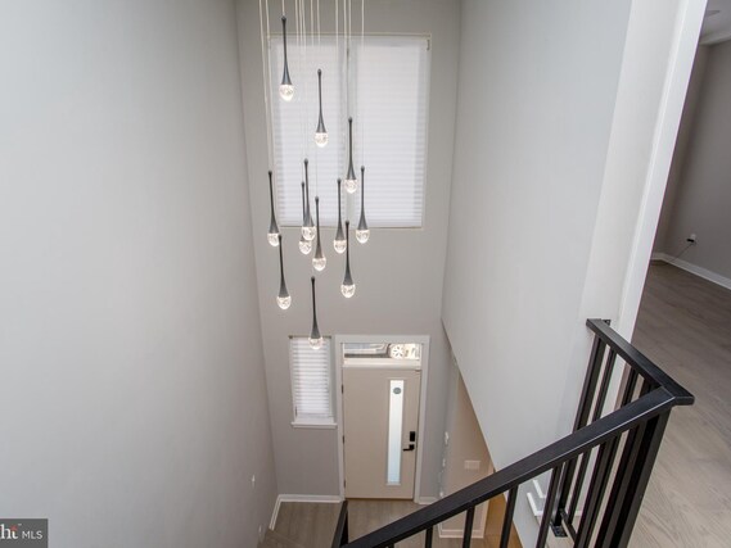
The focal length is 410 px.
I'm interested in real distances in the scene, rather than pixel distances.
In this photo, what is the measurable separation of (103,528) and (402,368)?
11.3ft

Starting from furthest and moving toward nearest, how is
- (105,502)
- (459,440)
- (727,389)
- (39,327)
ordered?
(459,440), (727,389), (105,502), (39,327)

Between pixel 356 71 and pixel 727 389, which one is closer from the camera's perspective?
pixel 727 389

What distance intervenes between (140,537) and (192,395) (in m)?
0.85

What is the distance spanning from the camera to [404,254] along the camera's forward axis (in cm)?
446

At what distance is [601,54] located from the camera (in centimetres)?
145

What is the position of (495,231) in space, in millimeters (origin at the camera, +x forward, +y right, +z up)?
(2695, 852, 278)

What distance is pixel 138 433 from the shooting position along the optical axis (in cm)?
220

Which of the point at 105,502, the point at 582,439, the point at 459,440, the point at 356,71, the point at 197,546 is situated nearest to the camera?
the point at 582,439

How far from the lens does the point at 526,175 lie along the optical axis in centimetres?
215

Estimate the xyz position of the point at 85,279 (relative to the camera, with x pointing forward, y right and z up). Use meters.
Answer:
(1.77, -1.19, -0.02)

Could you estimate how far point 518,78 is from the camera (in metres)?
2.29

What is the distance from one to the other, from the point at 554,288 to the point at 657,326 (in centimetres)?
200

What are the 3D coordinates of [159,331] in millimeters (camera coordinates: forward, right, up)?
(2387, -1181, -332)

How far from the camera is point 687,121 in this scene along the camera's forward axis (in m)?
4.57

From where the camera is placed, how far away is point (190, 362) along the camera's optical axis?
2819 millimetres

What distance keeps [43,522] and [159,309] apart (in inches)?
43.0

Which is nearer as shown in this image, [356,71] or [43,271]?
[43,271]

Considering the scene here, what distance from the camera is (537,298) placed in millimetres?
1991

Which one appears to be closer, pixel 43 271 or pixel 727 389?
pixel 43 271

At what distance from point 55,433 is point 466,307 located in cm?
276

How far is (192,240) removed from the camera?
2.83 metres

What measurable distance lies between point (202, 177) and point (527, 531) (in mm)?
2992
